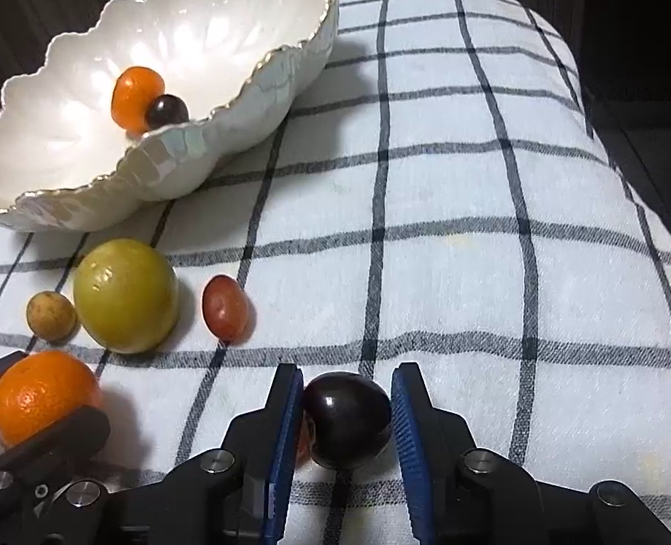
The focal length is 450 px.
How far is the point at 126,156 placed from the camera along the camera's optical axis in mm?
161

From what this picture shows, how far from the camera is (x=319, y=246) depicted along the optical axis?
19.6 cm

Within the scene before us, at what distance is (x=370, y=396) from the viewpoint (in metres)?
0.120

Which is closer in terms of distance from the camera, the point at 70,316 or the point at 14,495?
the point at 14,495

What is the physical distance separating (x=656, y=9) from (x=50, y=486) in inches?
34.80

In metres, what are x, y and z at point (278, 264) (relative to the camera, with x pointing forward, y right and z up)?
(0.197, -0.025, 0.003)

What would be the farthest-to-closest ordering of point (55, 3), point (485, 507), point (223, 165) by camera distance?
point (55, 3), point (223, 165), point (485, 507)

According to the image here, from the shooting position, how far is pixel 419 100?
0.243 m

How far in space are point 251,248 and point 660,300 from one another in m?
0.178

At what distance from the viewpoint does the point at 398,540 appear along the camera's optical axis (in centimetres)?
12.1

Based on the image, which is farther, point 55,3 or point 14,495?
point 55,3

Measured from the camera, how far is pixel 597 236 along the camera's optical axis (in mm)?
163

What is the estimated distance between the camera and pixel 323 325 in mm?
174

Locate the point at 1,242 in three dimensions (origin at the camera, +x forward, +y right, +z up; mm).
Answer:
(262, -244, 19)

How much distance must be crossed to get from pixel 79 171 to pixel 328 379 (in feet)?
0.836

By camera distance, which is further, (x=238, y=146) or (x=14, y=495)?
(x=238, y=146)

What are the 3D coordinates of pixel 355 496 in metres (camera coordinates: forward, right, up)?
(0.133, 0.006, -0.072)

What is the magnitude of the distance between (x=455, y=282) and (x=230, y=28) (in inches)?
11.35

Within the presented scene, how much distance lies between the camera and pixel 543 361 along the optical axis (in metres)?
0.141

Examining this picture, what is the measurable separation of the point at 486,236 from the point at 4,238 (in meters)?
0.317

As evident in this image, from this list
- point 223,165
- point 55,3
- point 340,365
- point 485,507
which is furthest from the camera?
point 55,3

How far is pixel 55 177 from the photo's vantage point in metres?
0.273

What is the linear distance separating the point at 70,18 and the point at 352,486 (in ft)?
2.983
